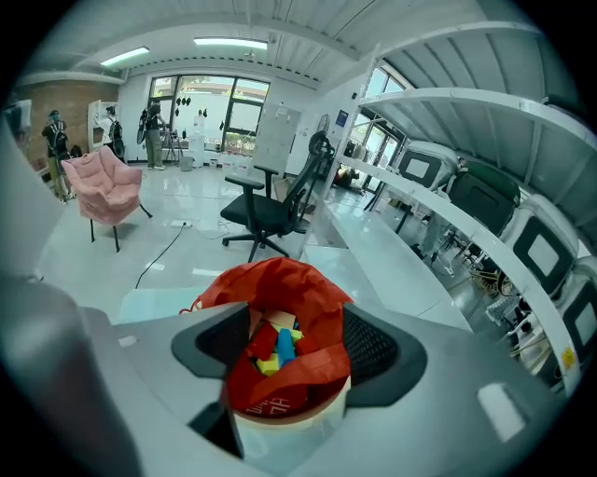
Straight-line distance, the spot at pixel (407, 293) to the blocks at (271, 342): 62.1 centimeters.
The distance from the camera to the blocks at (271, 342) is 18.2 centimeters.
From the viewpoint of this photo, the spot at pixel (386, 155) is 402.8 centimeters away.
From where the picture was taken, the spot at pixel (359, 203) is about 335.0 centimeters away.
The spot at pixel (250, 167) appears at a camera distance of 314.6 centimeters.
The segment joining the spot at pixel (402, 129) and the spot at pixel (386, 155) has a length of 449.1 centimeters.
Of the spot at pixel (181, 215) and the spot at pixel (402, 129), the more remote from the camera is the spot at pixel (181, 215).
